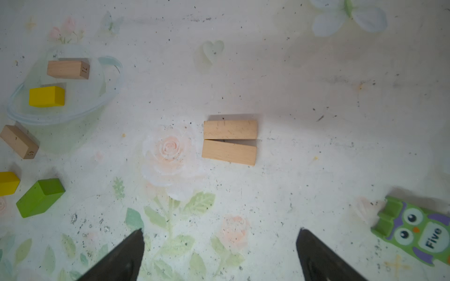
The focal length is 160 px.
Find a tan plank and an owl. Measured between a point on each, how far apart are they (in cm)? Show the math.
Tan plank: at (218, 150), depth ≈ 21.9 cm
Owl: at (405, 219), depth ≈ 17.6 cm
Offset in the image plane ≈ 22.3 cm
Depth offset = 21.9 - 17.6 = 4.3 cm
Total distance = √(offset in the image plane² + depth offset²) = √(22.3² + 4.3²) = 22.7 cm
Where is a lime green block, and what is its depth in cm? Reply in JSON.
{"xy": [46, 190], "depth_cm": 26.2}
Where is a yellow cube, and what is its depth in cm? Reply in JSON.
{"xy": [47, 97], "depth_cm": 28.2}
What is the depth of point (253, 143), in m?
0.225
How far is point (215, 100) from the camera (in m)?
0.238
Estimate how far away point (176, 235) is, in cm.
24.3
